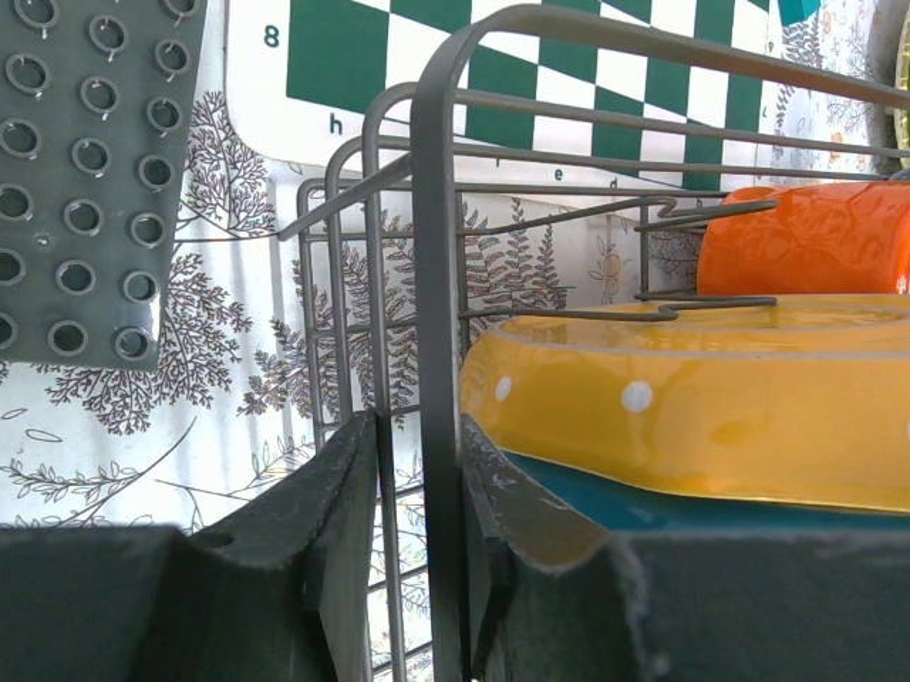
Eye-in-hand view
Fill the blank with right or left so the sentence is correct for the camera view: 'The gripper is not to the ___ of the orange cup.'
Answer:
Right
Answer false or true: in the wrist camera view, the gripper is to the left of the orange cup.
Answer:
True
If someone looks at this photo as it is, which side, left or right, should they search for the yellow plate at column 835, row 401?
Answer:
Right
